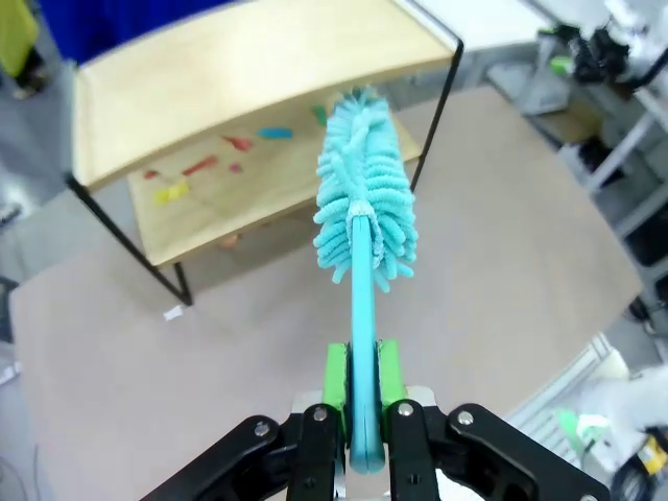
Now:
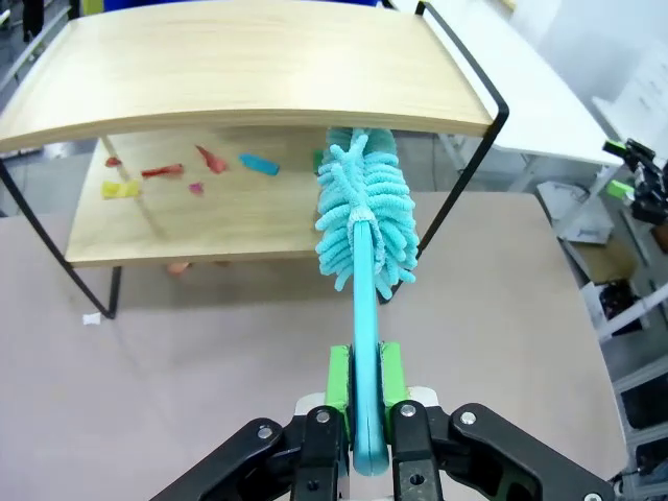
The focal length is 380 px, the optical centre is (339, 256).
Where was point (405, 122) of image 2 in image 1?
[396, 71]
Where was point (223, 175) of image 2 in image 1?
[251, 151]
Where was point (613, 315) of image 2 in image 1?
[594, 169]
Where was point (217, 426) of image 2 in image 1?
[314, 351]
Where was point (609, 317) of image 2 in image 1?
[591, 172]
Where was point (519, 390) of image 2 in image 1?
[531, 245]
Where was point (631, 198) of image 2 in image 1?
[571, 72]
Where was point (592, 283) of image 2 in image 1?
[566, 146]
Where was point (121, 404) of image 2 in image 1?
[229, 368]
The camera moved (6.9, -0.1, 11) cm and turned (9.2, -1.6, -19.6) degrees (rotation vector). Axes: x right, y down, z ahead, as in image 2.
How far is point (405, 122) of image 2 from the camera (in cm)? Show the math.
In image 1: (396, 71)
Lens distortion: too large to triangulate
Estimated depth ~ 26.0 cm
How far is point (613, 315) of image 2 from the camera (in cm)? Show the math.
In image 1: (594, 169)
Lens distortion: too large to triangulate
Estimated depth ~ 167.4 cm
